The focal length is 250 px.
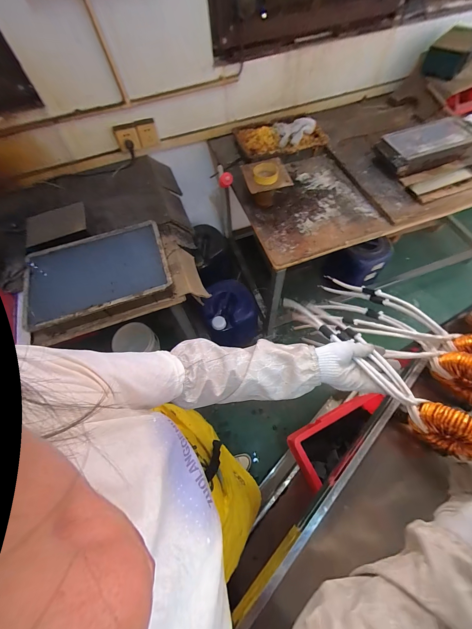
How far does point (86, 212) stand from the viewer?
98.3 centimetres

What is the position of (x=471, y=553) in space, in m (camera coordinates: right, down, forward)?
(0.282, 0.287, 0.303)

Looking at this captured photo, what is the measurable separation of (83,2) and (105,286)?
78.7cm

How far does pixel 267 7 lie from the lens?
952 mm

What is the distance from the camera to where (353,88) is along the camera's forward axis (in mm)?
1280

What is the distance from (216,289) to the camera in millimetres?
1361

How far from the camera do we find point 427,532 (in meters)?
0.33

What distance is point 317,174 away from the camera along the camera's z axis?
3.532ft

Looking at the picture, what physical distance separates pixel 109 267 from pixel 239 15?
1162mm

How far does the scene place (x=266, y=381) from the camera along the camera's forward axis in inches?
16.45

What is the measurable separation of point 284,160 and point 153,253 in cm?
71.8

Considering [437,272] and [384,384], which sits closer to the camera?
[384,384]

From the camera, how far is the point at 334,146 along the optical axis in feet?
3.64

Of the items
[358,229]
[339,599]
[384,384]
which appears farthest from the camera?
[358,229]

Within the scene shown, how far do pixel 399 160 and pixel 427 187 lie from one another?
0.14 metres

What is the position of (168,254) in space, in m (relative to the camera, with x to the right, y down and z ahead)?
(-0.245, -0.220, 0.922)

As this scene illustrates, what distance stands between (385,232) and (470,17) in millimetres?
1297

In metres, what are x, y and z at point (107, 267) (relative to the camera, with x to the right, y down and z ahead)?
(-0.419, -0.152, 0.826)

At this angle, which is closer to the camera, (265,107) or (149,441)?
(149,441)

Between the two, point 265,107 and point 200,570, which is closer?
point 200,570

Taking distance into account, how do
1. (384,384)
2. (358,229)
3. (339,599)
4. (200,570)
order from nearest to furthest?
(200,570), (339,599), (384,384), (358,229)

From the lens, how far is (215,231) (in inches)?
62.89

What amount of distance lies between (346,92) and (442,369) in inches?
57.44
